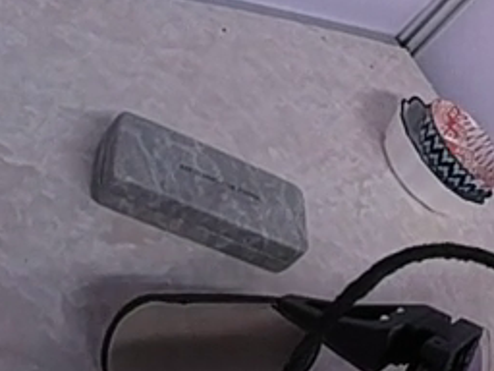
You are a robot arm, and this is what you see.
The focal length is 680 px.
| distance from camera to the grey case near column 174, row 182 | 46.0 centimeters |
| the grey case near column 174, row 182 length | 16.5 centimeters |
